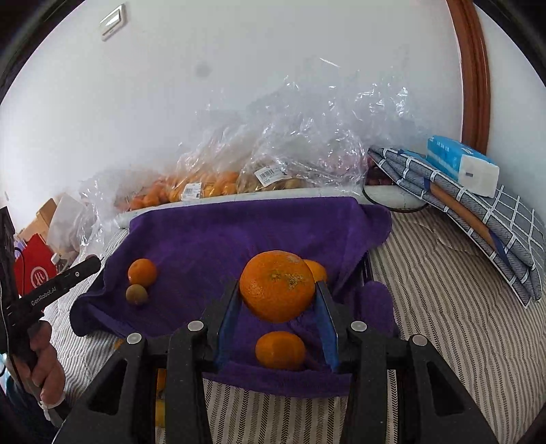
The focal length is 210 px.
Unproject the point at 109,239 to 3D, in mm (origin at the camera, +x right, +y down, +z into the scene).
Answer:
(-355, 15, 344)

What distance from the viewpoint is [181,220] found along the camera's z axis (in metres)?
0.303

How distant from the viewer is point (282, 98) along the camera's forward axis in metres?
0.317

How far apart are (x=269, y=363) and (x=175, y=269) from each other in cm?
17.7

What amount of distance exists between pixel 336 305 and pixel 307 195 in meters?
0.200

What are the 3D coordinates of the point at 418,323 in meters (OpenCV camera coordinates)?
(0.123, 0.079, 0.139)

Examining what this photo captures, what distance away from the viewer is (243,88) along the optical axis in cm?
33.3

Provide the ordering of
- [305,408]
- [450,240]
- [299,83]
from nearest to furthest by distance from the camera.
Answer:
1. [305,408]
2. [450,240]
3. [299,83]

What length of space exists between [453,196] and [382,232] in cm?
10.3

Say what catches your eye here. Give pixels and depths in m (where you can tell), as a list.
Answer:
- small orange (280,350): 0.122 m
- blue tissue pack (461,164)
- brownish fruit (137,294): 0.192 m
- purple towel (239,232): 0.272 m
- red bag (34,270)

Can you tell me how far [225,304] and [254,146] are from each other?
0.328 meters

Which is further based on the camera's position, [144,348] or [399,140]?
[399,140]

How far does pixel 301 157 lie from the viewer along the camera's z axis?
304 millimetres

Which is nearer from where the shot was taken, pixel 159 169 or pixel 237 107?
pixel 237 107

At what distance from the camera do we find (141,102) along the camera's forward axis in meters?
0.346

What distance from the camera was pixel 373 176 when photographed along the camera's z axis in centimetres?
30.0

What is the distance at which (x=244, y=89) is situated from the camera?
33.4 cm

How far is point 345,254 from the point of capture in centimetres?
19.8
